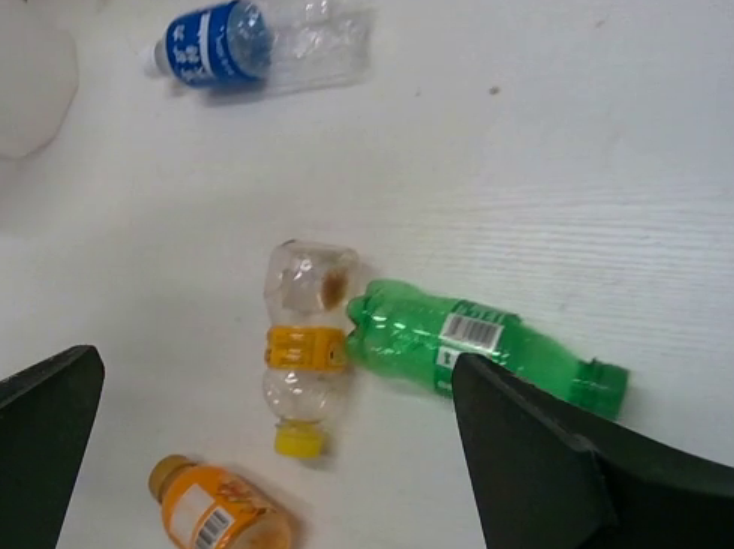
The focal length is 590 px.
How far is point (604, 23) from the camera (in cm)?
37.2
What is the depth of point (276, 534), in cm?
39.4
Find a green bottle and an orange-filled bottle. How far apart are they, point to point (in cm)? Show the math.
Green bottle: at (412, 333), depth: about 34.5 cm
Orange-filled bottle: at (228, 528), depth: about 37.2 cm
Offset in the image plane: about 16.7 cm
Depth offset = 37.2 - 34.5 = 2.7 cm
Straight-line distance = sqrt(offset in the image plane^2 + depth offset^2) = sqrt(16.7^2 + 2.7^2) = 16.9 cm
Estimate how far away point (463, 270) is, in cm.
39.3
